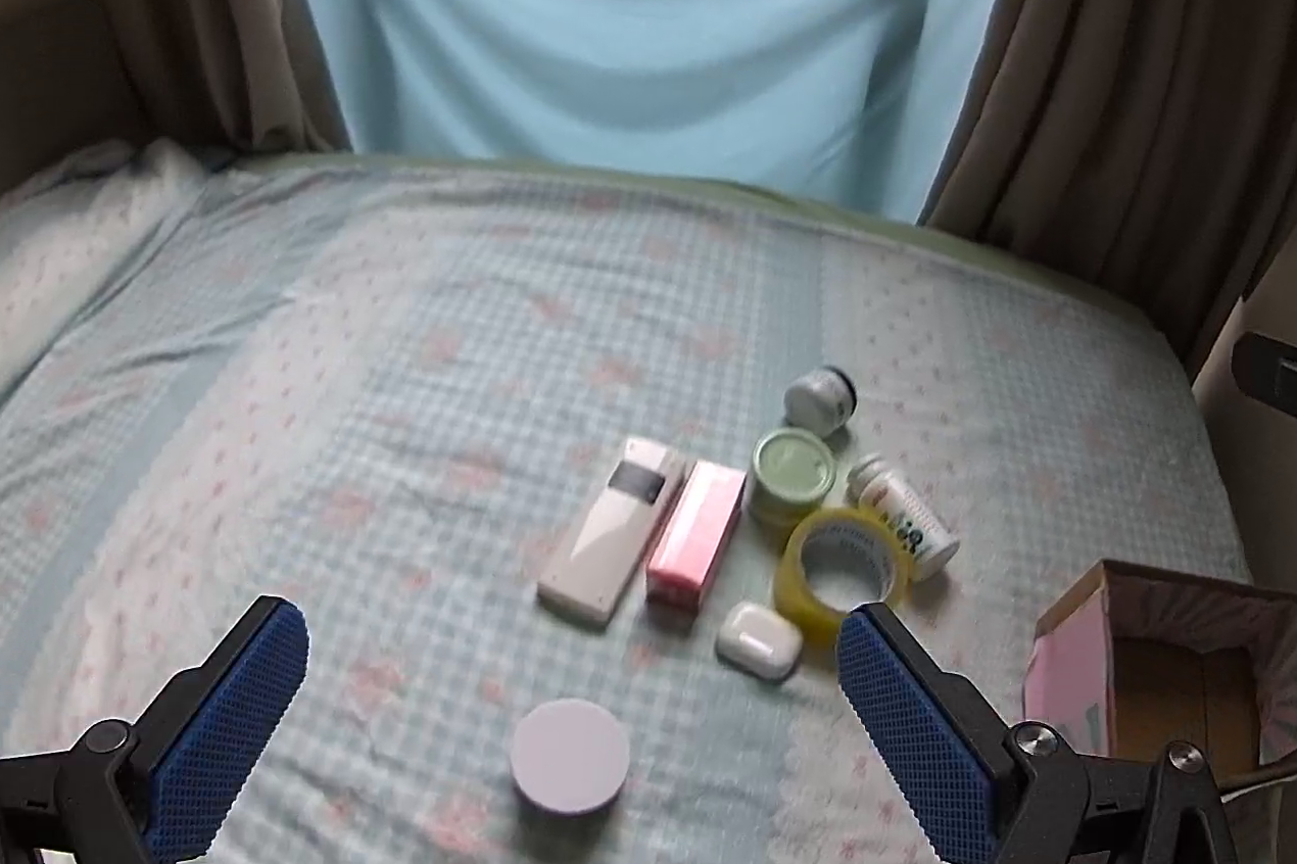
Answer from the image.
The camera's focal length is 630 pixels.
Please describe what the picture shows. The picture shows two blue-padded gripper fingers above a patterned fabric surface on which several small household items are gathered, with curtains in the background.
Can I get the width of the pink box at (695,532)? 0.043 metres.
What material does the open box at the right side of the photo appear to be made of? The open box appears to be made of cardboard.
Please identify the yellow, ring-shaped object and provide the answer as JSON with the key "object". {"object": "roll of tape"}
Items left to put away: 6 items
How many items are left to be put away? There are 6 items left to be put away.
